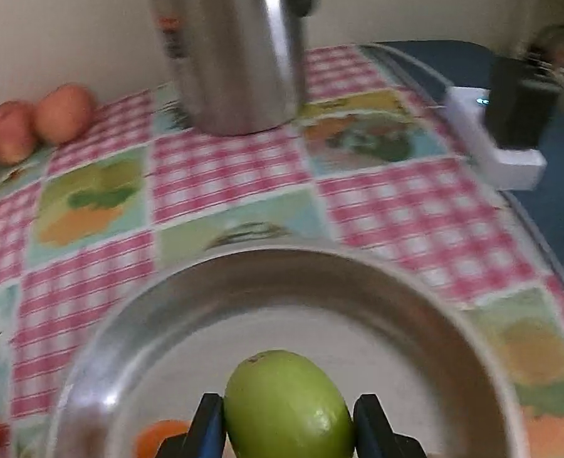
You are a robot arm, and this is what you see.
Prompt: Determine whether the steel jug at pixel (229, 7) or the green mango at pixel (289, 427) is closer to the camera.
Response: the green mango

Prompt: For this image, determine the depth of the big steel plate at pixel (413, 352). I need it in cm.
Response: 18.6 cm

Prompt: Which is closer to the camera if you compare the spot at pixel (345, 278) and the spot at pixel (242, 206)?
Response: the spot at pixel (345, 278)

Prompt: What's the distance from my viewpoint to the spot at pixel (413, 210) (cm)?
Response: 26.1 cm

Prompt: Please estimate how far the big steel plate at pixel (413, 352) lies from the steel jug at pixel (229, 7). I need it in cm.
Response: 27.2 cm

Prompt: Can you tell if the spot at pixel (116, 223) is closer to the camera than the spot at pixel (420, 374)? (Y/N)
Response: N

